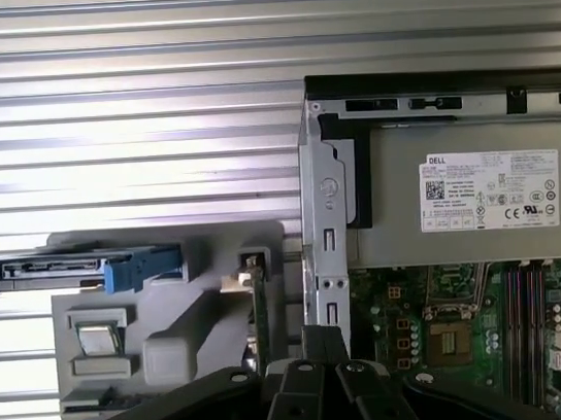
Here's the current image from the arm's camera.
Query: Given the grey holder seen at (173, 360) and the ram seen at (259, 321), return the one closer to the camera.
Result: the grey holder
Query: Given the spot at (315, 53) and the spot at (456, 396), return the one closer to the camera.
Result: the spot at (456, 396)
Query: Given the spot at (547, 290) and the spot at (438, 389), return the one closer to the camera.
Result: the spot at (438, 389)
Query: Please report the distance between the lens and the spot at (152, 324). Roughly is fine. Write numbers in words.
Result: three hundred seventy-three millimetres
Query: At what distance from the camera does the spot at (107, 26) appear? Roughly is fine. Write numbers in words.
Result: three hundred eighty millimetres
